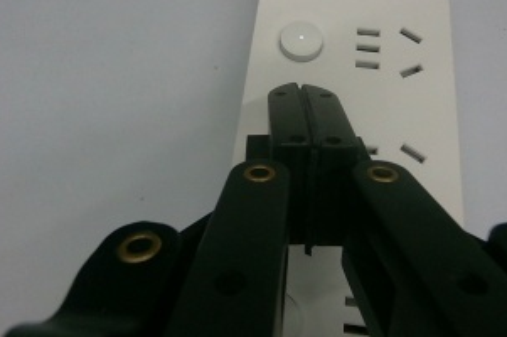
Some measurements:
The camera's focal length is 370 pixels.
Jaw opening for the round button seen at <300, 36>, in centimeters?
1.4 cm
